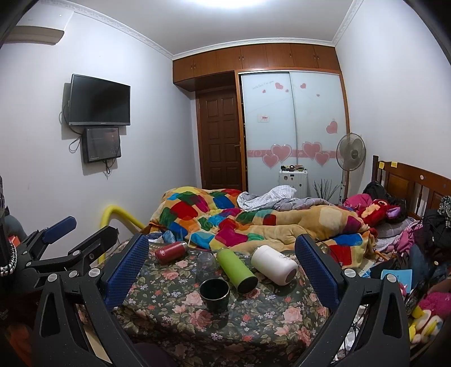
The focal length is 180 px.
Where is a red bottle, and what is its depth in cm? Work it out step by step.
Position in the image: (171, 252)
Edge pixels: (168, 244), (176, 260)
Span in the image = √((176 - 168)² + (260 - 244)²) = 18 px
Actual span ≈ 6.3 cm
Depth = focal length × actual span / span in the image = 180 × 6.3 / 18 = 63.0 cm
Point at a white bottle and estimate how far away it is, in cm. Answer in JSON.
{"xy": [273, 264], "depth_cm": 42.9}
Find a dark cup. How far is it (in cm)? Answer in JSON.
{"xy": [215, 292], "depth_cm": 38.3}
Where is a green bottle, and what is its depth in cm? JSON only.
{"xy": [237, 270], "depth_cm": 44.8}
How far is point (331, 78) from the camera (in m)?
1.68
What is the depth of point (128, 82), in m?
1.44
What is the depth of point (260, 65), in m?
1.91
